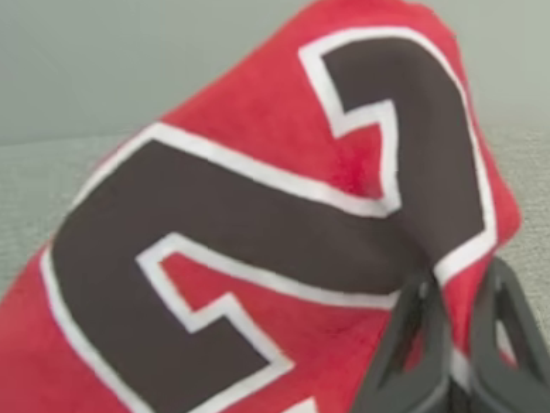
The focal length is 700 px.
**Question:** Which is nearest the camera out of the spot at pixel column 84, row 157 and the spot at pixel column 78, row 34?
**Answer:** The spot at pixel column 84, row 157.

**Question:** How do the spot at pixel column 36, row 205 and the spot at pixel column 17, row 24 compare, which is closer to the camera?
**Answer:** The spot at pixel column 36, row 205.

**Question:** What depth would a depth sensor at the camera report for the spot at pixel column 99, row 20 in mm?
**Answer:** 605 mm.

**Question:** i need the depth for the spot at pixel column 13, row 70
Report lengths in mm.
**Answer:** 627 mm.

**Question:** Between the spot at pixel column 84, row 157 and the spot at pixel column 13, row 70, what's the distance in mm?
**Answer:** 332 mm.

**Question:** How far is the spot at pixel column 78, row 34 from the spot at pixel column 99, row 20 in mm?
**Answer:** 22 mm.

